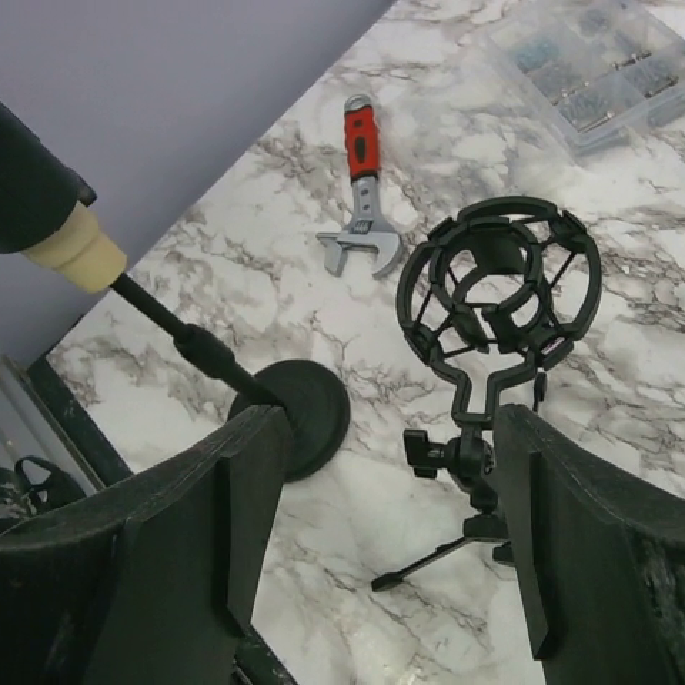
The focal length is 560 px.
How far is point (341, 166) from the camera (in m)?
0.610
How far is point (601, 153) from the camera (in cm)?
51.5
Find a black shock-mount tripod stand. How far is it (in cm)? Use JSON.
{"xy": [490, 234], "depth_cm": 26.3}
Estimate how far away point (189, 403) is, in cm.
52.7
